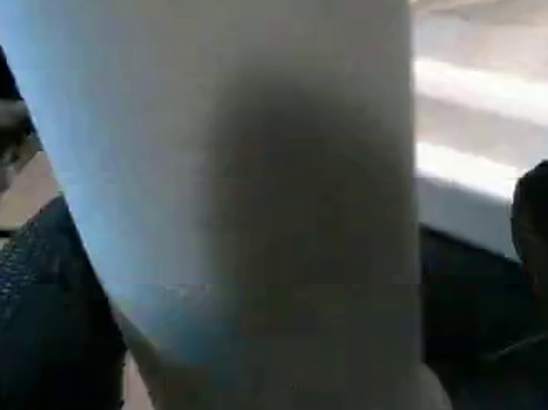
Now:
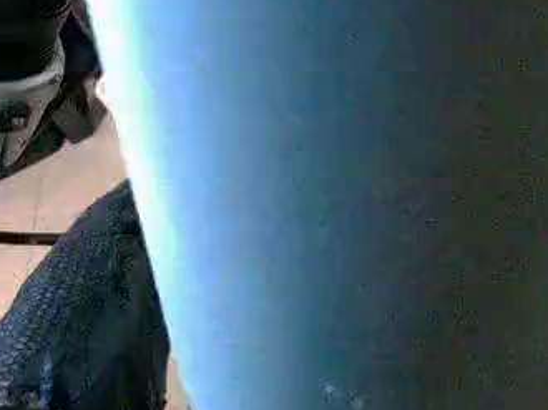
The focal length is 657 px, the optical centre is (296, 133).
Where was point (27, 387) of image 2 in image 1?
on the gripper
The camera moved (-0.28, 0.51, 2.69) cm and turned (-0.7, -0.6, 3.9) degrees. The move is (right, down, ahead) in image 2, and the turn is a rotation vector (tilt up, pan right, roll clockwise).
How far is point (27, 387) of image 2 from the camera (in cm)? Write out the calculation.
Match in image 1: it moves with the camera, so can't triangulate
Depth ≈ 6.0 cm
